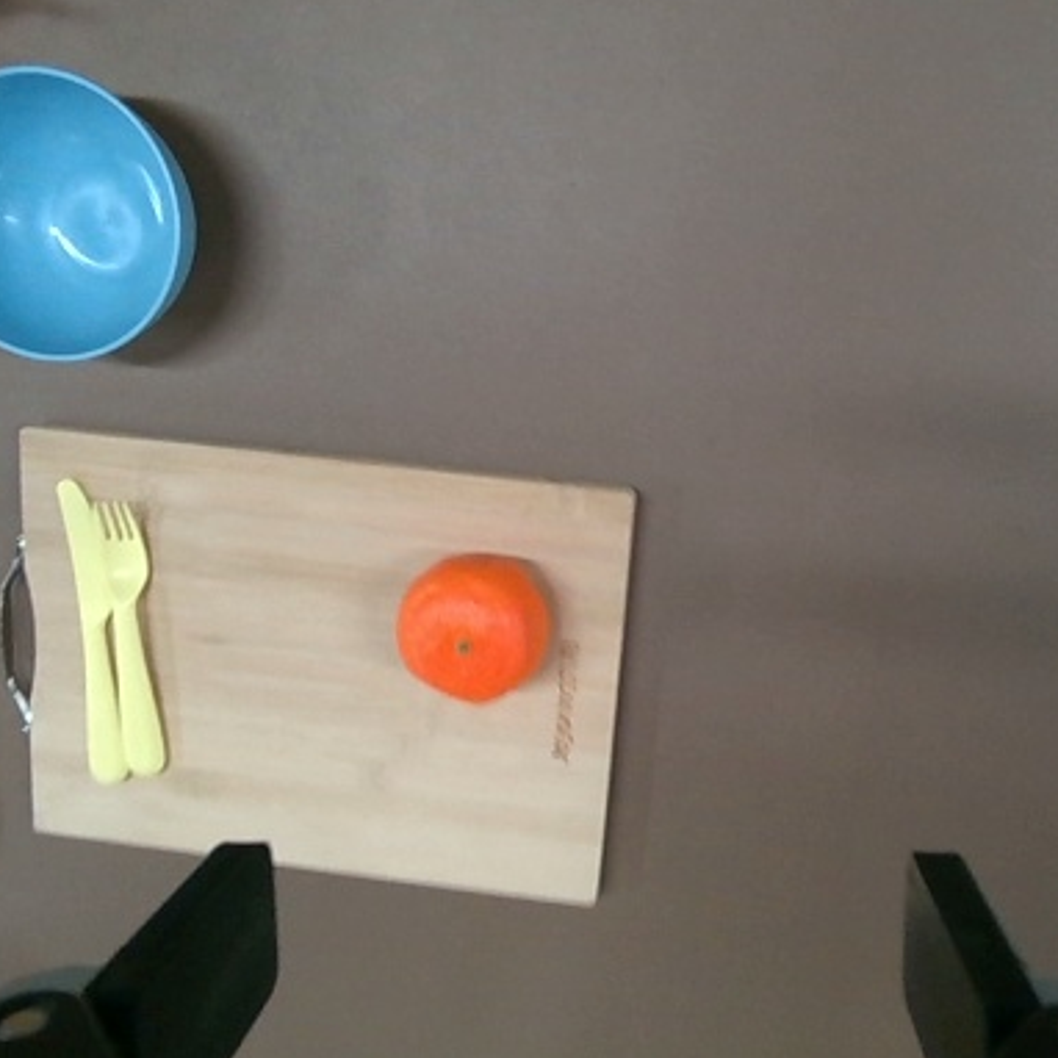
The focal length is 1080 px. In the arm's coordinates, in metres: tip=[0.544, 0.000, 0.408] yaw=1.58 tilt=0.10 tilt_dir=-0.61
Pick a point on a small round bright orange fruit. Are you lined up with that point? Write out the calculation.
Small round bright orange fruit: pixel (474, 619)
Where the gripper would land: (686, 489)
Gap right in the picture ≈ -0.100 m
Gap up in the picture ≈ -0.052 m
Picture right, in the arm's axes = (cos(yaw), sin(yaw)) = (cos(1.58), sin(1.58)) = (-0.009, 1.000)
Picture up, in the arm's axes = (-sin(yaw), cos(yaw)) = (-1.000, -0.009)
Move = gap right × picture right + gap up × picture up = -0.100 × (-0.009, 1.000) + (-0.052) × (-1.000, -0.009) = (0.053, -0.100) m
New position = tip + move = (0.544, 0.000) + (0.053, -0.100) = (0.597, -0.100) m
Distance to move = √(0.053² + (-0.100)²) = 0.113 m
Lined up (within 0.02 m)? 0.113 ≥ 0.02, so no
